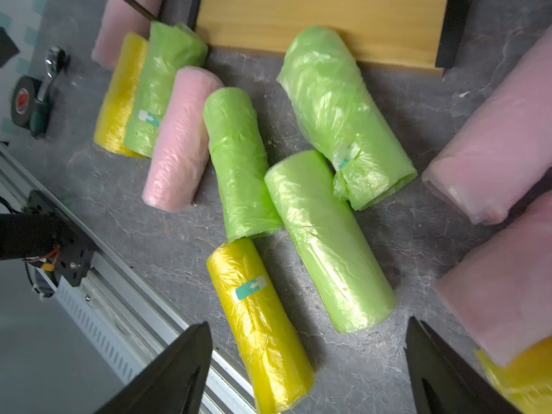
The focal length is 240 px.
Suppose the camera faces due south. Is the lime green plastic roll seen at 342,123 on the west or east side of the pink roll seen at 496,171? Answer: east
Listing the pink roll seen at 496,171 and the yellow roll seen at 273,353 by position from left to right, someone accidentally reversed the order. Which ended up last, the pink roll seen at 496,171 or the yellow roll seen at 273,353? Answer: the yellow roll
